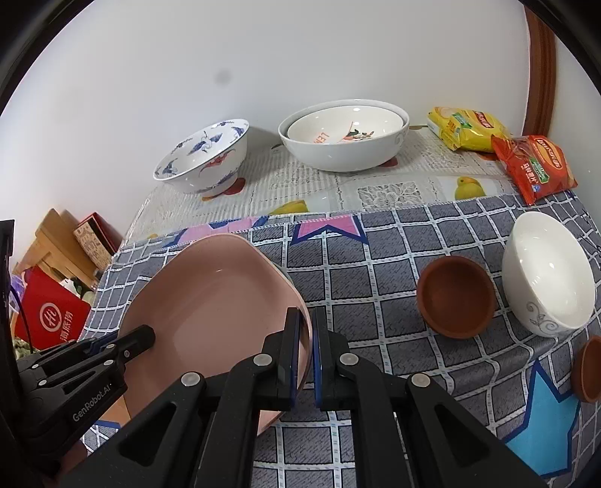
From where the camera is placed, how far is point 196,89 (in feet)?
1.049

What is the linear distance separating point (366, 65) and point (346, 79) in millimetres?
47

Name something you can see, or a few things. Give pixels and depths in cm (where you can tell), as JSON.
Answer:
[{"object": "brown bowl", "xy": [456, 298], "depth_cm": 16.5}, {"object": "brown saucer", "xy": [589, 370]}, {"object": "small white bowl", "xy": [549, 277]}]

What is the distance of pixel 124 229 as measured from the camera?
0.571 metres

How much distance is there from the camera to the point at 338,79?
1.070ft

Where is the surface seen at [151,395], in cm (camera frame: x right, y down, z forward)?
(-11.3, 10.3, 11.9)

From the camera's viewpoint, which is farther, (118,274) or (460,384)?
(118,274)

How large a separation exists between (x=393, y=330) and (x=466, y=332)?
62 mm

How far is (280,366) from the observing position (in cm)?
7.4

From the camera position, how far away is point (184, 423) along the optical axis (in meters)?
0.044

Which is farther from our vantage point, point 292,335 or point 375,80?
point 375,80

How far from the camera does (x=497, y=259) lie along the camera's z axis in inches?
7.21

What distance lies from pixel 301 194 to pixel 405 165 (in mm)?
163

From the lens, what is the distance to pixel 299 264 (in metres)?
0.232

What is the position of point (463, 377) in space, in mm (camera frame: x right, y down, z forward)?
(119, 92, 127)

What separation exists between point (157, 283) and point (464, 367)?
0.251 m

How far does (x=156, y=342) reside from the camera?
5.79 inches

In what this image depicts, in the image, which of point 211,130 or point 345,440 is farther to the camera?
point 211,130
